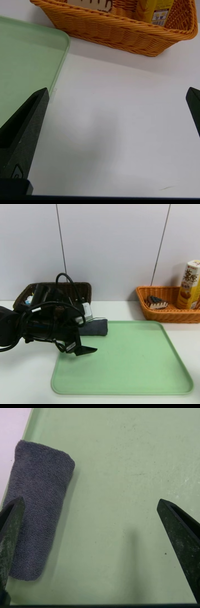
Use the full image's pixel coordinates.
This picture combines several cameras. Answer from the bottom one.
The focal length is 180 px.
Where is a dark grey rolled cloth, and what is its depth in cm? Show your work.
Location: (39, 500)
Opposite edges: (10, 575), (48, 446)
Apparent size = sqrt((48 - 10)**2 + (575 - 446)**2) = 134 px
Actual size ~ 12.0 cm
Distance = focal length * actual size / apparent size = 180 * 12.0 / 134 = 16.1 cm
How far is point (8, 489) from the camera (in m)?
0.165
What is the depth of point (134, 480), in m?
0.180
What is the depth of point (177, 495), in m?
0.166
